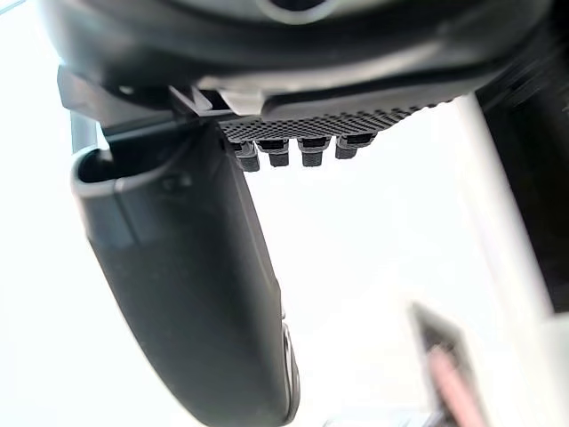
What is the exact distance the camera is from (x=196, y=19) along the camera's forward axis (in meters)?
0.040

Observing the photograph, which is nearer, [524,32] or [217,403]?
[524,32]

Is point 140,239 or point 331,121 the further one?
point 331,121

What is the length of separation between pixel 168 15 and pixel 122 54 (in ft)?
0.035

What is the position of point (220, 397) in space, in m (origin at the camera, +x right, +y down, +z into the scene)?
(-0.017, 0.043, 0.064)

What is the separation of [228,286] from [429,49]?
0.059 metres

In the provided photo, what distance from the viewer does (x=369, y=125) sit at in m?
0.082

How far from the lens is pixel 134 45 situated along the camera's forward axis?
43 mm

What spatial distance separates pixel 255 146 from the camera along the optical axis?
12.7 cm

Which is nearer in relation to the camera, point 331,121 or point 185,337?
point 185,337

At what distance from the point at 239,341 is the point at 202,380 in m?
0.012

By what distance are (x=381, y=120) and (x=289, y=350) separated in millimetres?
78

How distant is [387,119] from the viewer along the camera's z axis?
0.075m

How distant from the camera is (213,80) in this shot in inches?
1.94

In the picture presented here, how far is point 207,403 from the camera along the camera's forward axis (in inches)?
2.53

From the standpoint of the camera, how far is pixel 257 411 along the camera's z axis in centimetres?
7.0

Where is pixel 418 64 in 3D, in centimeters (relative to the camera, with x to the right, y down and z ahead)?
(2.3, -2.8, 4.9)

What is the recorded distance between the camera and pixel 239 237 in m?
0.059

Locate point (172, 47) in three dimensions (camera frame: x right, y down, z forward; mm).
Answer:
(-19, -28, 43)

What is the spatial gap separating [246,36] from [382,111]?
0.131 ft

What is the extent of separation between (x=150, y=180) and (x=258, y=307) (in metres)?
0.038
